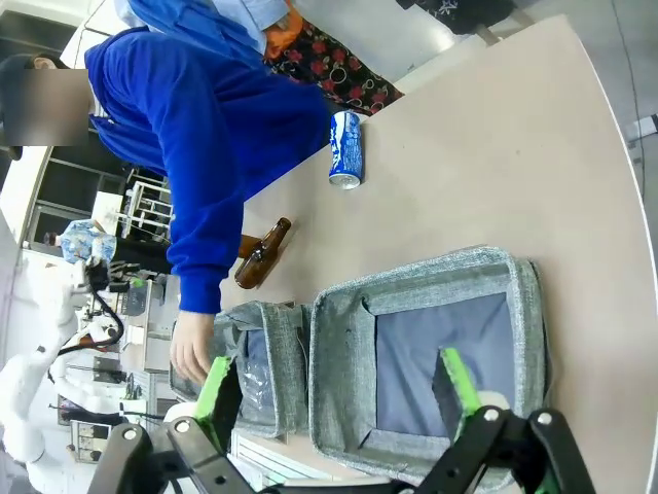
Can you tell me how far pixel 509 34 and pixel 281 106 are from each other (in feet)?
3.782

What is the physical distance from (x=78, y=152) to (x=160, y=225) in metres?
2.286

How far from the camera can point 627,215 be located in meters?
0.272

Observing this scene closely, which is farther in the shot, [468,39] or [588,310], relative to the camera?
[468,39]

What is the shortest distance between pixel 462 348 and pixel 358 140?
0.373 meters

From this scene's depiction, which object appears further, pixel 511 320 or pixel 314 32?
pixel 314 32

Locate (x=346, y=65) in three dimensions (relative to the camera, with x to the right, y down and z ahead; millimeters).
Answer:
(62, -669, 1194)

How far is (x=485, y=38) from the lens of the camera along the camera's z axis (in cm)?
128.4

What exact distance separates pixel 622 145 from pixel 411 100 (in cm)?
33.7

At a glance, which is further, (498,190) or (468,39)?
(468,39)

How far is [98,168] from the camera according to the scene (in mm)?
5347

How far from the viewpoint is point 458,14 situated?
119.1cm

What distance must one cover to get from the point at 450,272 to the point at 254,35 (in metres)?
0.984

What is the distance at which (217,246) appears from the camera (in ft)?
1.894

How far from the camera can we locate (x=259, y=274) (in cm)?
79.2

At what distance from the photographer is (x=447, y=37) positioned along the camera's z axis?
5.305 feet

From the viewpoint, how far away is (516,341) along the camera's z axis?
0.272 meters

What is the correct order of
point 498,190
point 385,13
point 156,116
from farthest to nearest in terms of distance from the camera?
point 385,13
point 156,116
point 498,190

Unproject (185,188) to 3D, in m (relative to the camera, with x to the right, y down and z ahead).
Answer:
(-0.235, -0.107, 0.567)

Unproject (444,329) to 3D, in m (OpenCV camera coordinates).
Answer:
(0.136, 0.089, 0.417)

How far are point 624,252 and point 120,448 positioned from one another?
0.391 meters

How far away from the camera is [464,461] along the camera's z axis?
7.7 cm

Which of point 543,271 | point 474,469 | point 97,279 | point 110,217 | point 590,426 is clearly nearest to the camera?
point 474,469
